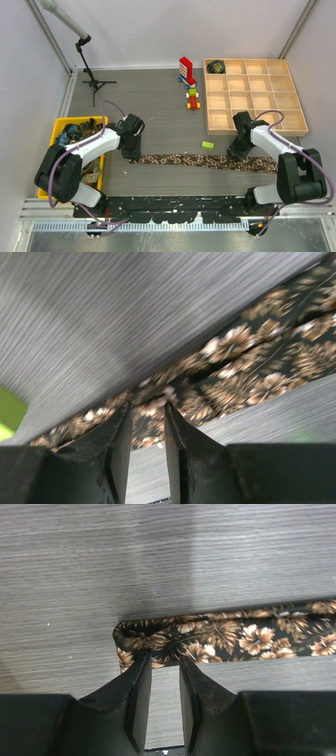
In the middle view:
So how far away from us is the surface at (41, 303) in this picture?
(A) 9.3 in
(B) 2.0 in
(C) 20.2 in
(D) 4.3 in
D
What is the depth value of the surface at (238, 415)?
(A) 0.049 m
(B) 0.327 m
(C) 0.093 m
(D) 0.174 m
D
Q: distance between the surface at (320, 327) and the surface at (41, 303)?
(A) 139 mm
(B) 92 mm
A
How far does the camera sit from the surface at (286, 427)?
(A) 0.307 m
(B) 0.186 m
B
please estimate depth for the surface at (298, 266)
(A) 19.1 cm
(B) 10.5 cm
B
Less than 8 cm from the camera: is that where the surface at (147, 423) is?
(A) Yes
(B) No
B
